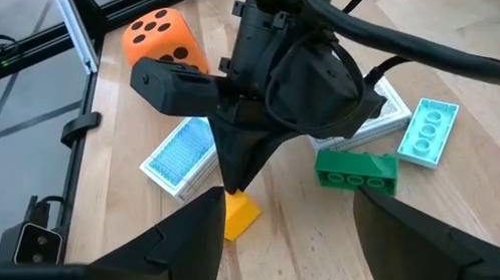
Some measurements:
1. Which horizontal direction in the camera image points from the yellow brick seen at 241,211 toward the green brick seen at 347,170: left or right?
Right
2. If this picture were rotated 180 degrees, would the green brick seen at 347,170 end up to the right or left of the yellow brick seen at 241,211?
Left
